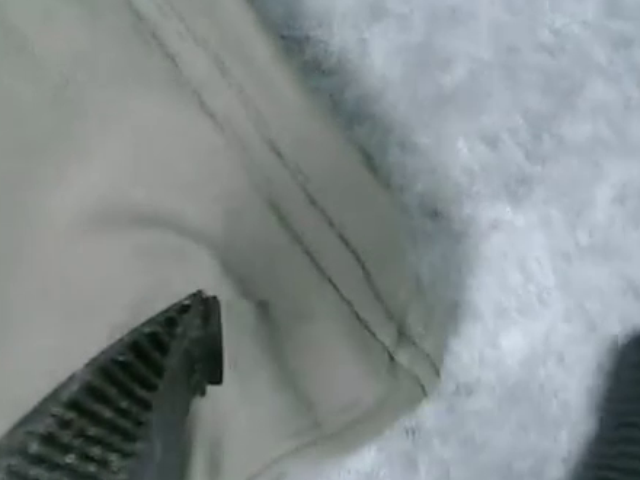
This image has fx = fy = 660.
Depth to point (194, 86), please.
157 millimeters
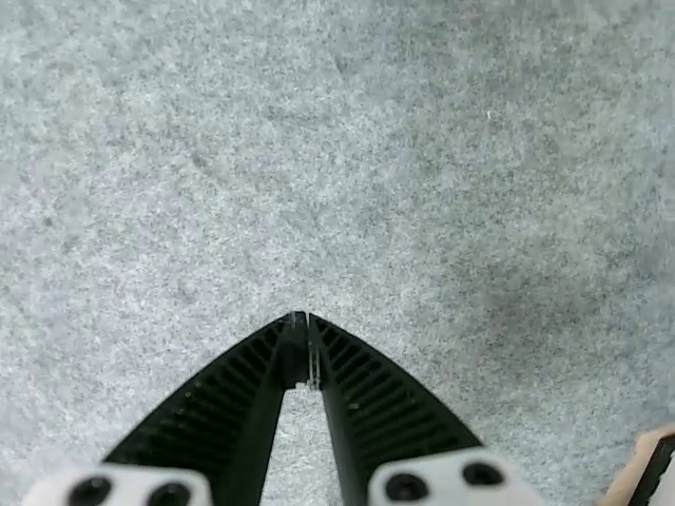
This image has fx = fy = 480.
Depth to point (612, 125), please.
208 millimeters
